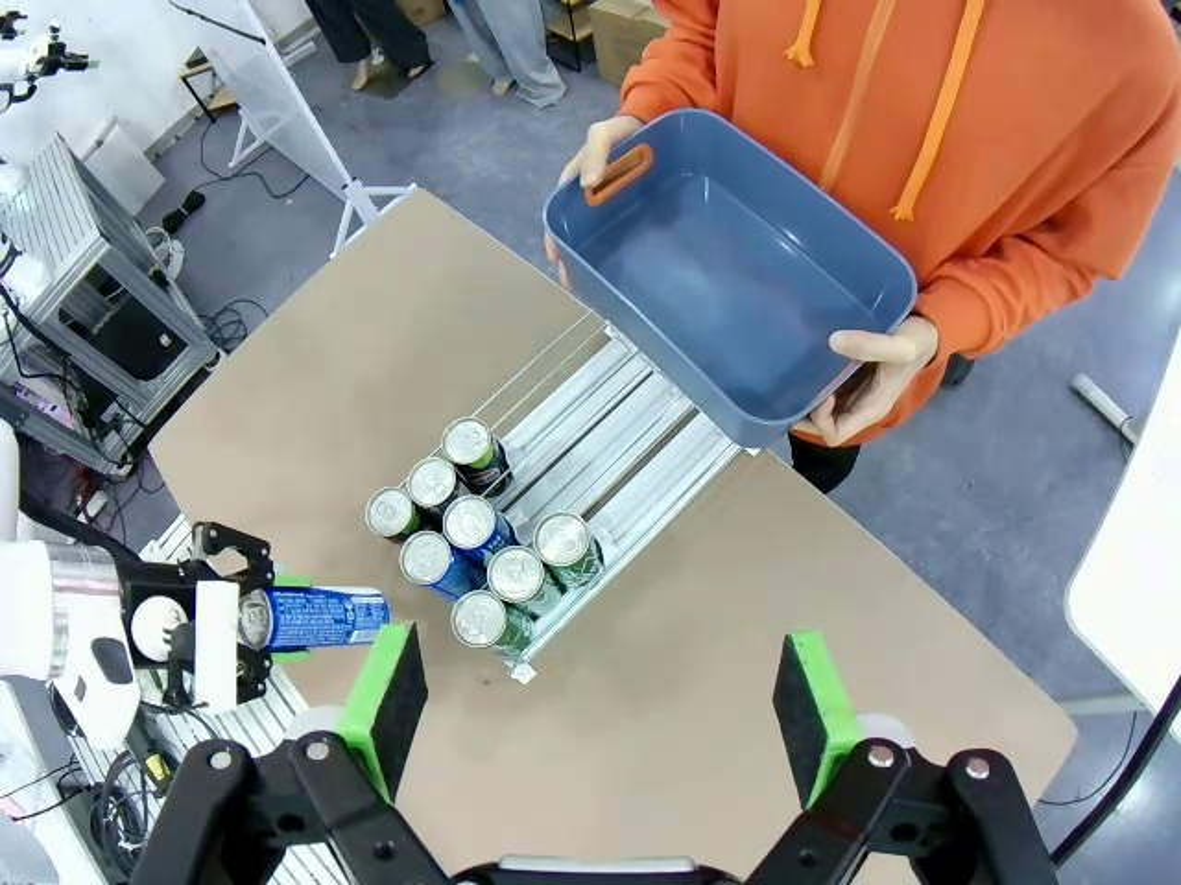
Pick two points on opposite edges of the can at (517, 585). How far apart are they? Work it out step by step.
Physical size ≈ 4.9 cm
Edge pixels: (504, 600), (541, 562)
Size in the image = √((541 - 504)² + (600 - 562)²) = 53 px
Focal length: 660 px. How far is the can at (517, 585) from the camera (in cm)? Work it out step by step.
Distance from the camera = focal length × physical size / size in the image = 660 × 4.9 / 53 = 61.0 cm
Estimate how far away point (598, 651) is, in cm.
69.5
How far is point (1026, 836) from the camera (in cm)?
6.8
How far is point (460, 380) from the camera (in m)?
0.834
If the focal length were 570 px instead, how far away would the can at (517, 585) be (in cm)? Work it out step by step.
Distance from the camera = focal length × physical size / size in the image = 570 × 4.9 / 53 = 52.7 cm
